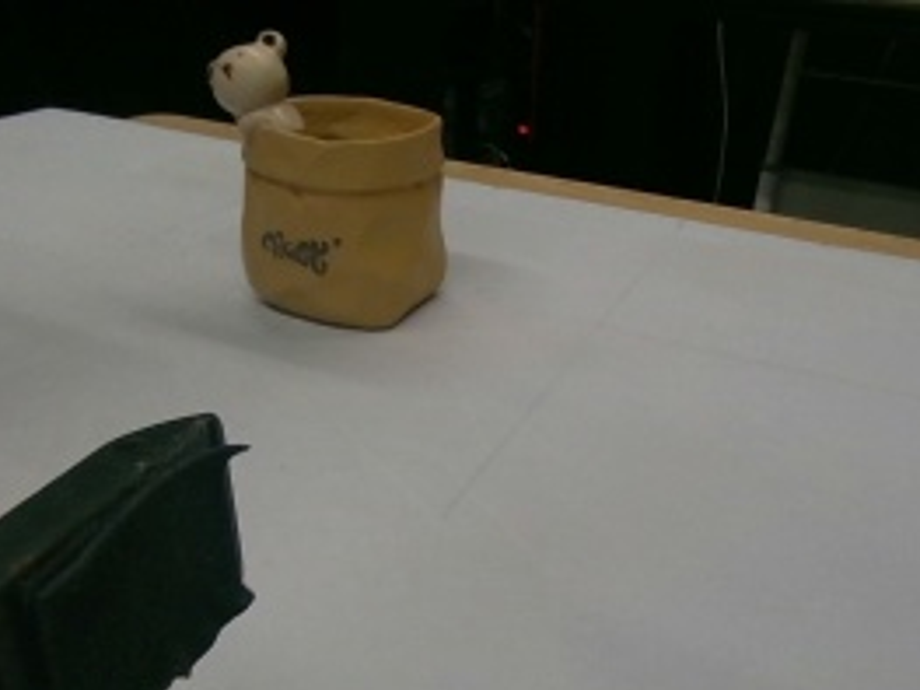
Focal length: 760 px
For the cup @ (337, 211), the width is 7.7 cm.
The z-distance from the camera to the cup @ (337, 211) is 28.3 cm.
